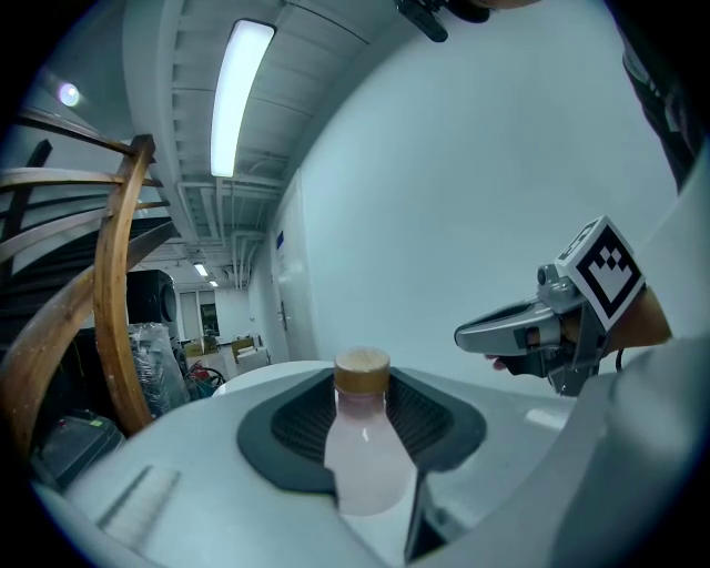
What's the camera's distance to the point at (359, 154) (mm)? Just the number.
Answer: 610
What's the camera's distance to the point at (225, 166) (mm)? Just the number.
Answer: 914
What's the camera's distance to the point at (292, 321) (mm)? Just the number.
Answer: 1478
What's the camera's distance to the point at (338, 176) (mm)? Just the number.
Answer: 735
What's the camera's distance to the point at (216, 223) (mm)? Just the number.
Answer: 1756
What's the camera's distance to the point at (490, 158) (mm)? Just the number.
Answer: 276
